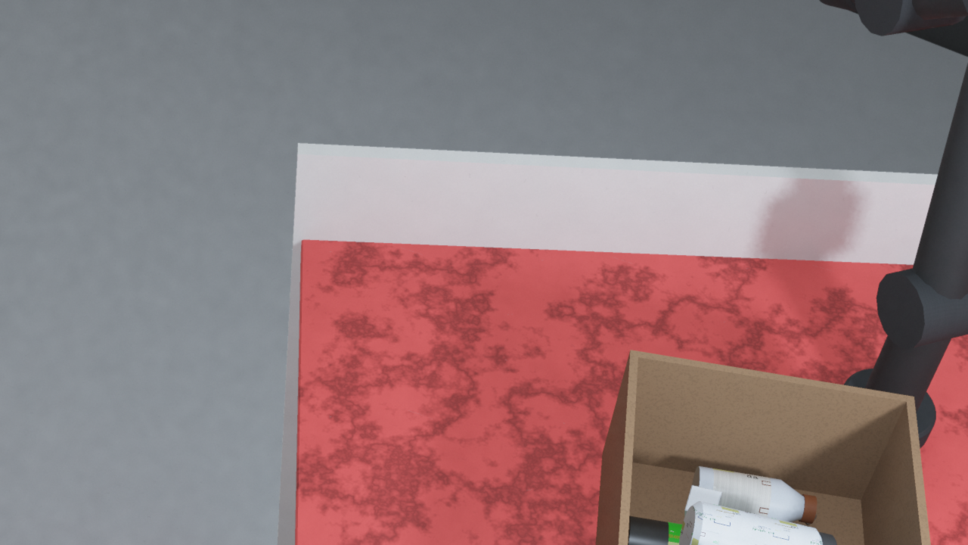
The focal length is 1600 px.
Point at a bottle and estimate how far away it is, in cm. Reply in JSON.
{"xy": [758, 495], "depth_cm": 170.0}
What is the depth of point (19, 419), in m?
2.715
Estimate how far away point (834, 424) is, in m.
1.701
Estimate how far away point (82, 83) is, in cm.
336.6
